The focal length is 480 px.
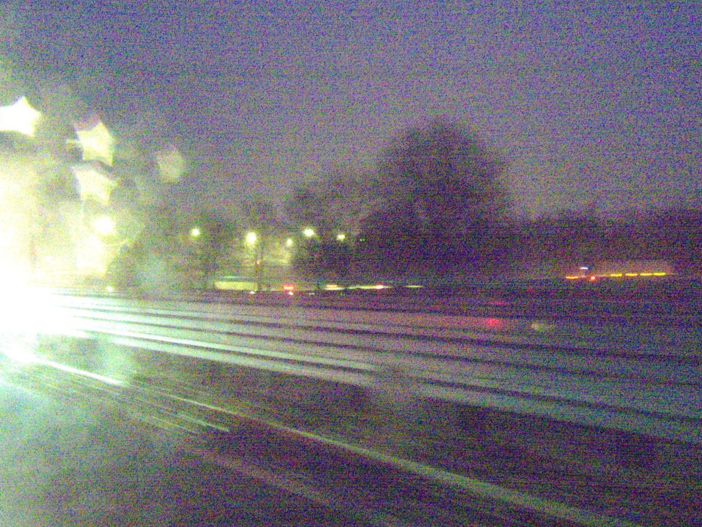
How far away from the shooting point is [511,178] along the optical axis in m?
32.3

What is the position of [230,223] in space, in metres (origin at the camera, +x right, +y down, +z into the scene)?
(-13.48, -4.36, 52.71)

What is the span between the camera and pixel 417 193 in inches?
1427

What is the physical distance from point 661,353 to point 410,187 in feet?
109

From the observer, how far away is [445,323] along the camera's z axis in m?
3.50

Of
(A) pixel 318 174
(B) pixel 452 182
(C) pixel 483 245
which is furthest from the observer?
(A) pixel 318 174

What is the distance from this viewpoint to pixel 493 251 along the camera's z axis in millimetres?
35244

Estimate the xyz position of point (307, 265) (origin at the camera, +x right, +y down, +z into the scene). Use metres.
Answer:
(-3.55, 0.14, 39.32)

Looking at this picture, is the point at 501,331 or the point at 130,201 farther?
the point at 130,201

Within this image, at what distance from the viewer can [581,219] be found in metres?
63.8

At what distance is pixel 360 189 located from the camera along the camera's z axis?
1409 inches

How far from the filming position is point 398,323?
375cm

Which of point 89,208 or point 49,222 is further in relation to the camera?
point 89,208

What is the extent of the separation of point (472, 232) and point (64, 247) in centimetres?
3934

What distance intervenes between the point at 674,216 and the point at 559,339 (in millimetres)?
67702

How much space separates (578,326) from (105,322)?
5.91 metres

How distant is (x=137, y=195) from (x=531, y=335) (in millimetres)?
52299

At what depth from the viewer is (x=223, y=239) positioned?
166ft

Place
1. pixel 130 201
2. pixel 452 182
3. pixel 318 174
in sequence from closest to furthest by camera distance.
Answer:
pixel 452 182 → pixel 318 174 → pixel 130 201

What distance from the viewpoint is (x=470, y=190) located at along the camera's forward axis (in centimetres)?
3242

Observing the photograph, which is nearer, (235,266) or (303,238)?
(303,238)

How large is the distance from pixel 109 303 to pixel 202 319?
2.03 metres

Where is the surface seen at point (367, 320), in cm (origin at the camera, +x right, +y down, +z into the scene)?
(13, 45, 390)
